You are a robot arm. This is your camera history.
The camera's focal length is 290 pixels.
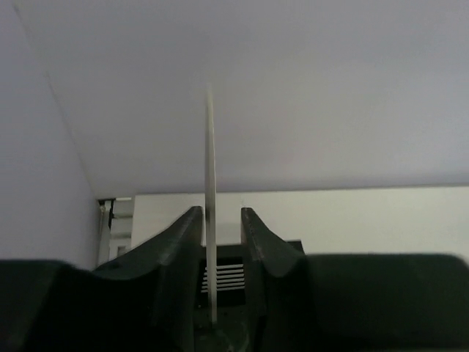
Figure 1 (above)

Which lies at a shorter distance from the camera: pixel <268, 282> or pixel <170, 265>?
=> Pixel <268, 282>
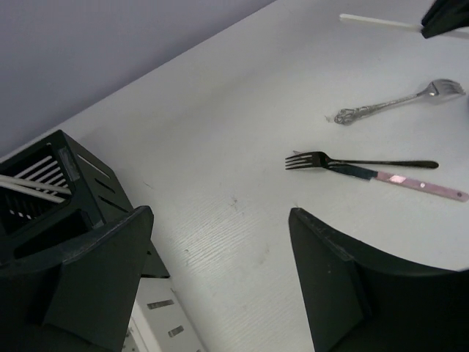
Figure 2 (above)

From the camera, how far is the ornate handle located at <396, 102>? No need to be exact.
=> About 17 inches
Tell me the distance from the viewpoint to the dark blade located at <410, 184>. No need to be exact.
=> About 15 inches
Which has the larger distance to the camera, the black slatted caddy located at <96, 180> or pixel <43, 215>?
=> The black slatted caddy located at <96, 180>
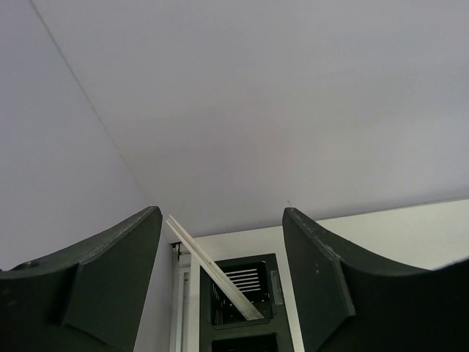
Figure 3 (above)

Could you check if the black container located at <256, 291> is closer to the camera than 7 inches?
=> No
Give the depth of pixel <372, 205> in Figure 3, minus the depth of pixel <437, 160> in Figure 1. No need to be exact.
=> 5 inches
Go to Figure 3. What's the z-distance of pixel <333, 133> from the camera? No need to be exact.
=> About 17 inches
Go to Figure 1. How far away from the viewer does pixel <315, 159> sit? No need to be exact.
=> About 15 inches
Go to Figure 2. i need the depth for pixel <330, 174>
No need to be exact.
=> About 16 inches
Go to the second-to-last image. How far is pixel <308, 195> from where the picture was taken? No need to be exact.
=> About 16 inches
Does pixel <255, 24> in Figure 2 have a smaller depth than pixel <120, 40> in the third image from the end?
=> No
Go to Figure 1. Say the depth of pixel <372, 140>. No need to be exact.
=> About 15 inches
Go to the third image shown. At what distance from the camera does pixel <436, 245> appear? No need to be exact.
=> About 20 inches
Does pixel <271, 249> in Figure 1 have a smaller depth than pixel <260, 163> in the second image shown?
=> Yes
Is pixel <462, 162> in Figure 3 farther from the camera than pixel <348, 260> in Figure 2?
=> Yes
